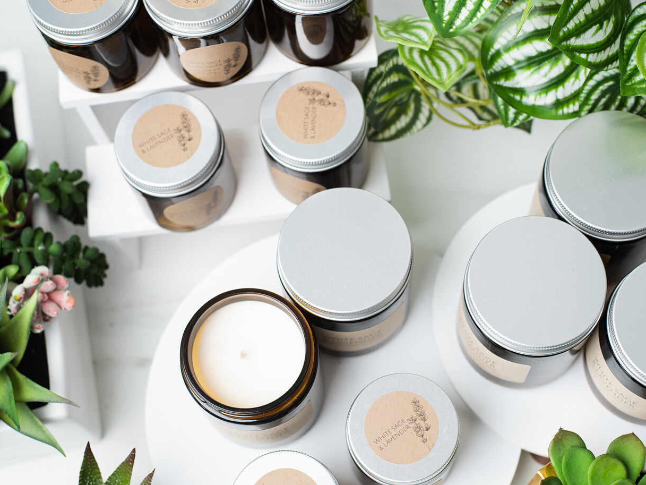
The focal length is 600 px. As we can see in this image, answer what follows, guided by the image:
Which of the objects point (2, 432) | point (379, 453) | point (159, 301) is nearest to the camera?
point (379, 453)

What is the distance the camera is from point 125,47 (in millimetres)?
463

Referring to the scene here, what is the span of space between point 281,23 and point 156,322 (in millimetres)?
361

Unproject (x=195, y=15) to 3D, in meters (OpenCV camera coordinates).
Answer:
(-0.09, -0.16, 0.43)

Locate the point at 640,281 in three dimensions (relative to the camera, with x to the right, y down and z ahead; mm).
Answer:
(220, 27, 422)

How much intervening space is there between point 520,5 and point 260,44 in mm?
203

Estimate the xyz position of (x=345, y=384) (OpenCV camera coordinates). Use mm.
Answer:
(19, 119, 508)

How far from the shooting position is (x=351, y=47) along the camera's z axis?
49 centimetres

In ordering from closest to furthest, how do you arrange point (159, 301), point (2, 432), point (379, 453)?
1. point (379, 453)
2. point (2, 432)
3. point (159, 301)

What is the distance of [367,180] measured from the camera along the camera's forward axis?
1.88 ft

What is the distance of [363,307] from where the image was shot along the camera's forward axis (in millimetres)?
432

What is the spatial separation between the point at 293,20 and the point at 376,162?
18 centimetres

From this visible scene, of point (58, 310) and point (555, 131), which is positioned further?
point (555, 131)

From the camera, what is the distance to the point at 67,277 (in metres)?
0.57

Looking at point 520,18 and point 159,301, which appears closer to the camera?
point 520,18

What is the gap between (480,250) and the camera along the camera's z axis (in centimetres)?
44

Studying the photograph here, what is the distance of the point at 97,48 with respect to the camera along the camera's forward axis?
45 centimetres

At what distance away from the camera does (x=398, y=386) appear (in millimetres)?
434

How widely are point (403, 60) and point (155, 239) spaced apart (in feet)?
1.18

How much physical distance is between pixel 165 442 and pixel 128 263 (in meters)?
0.23

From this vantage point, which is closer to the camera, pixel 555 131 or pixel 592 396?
pixel 592 396

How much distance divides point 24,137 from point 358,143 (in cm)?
34

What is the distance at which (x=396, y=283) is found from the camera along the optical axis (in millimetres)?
439
